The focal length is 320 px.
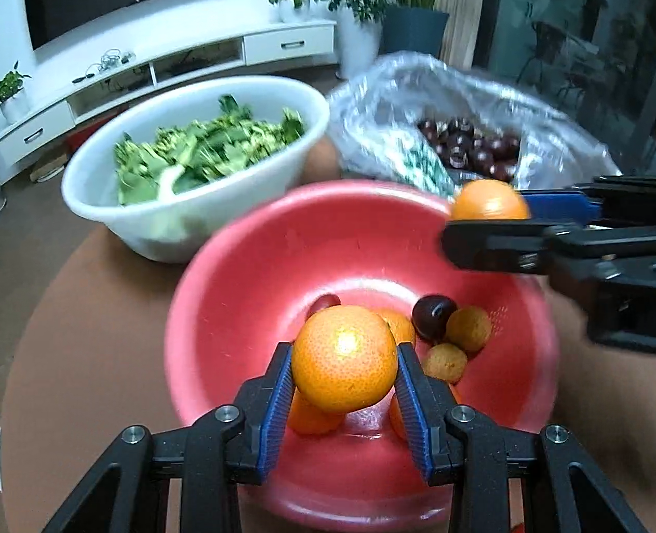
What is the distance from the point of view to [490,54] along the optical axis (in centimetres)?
204.5

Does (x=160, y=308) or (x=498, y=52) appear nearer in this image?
(x=160, y=308)

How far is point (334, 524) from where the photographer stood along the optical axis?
96 millimetres

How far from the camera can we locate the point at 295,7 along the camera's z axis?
1468 millimetres

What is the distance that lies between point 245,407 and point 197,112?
0.371 meters

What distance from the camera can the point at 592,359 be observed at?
0.206 meters

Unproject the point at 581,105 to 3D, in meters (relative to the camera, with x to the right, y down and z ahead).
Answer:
(1.926, -1.265, 1.658)

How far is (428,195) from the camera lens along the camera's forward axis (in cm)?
22.2

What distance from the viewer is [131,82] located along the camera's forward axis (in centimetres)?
153.0

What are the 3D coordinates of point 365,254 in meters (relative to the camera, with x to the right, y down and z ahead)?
(0.028, -0.009, 0.241)

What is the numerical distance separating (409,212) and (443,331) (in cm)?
8.6

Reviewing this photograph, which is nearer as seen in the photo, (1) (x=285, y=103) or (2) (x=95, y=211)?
(2) (x=95, y=211)

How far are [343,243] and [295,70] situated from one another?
2.159m

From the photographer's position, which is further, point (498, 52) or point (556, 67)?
point (498, 52)

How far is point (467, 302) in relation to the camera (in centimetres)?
20.9

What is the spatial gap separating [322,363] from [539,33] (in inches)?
122.23

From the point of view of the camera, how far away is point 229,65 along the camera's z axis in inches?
62.58

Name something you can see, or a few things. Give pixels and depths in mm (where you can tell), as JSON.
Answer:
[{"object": "dark plum", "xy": [432, 315], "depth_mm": 203}, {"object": "red bowl", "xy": [260, 281], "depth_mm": 214}, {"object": "clear plastic bag", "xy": [551, 120]}]
